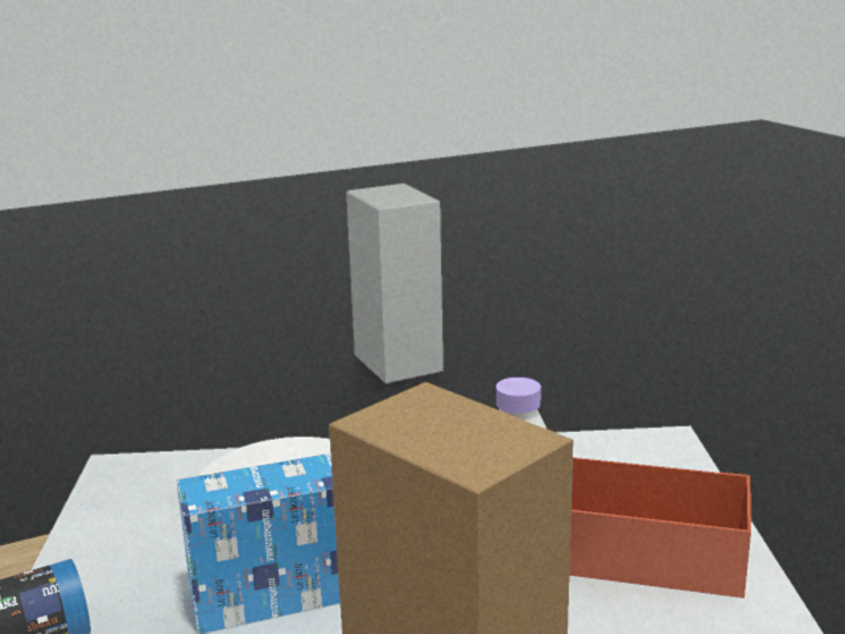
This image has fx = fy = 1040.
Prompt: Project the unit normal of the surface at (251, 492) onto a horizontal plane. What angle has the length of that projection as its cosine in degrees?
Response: 90

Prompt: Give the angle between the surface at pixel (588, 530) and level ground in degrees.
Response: 90

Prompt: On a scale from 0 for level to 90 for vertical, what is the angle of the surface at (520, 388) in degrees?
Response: 1

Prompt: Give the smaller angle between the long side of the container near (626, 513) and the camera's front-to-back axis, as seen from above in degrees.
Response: 74

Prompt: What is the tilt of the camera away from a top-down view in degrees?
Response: 69

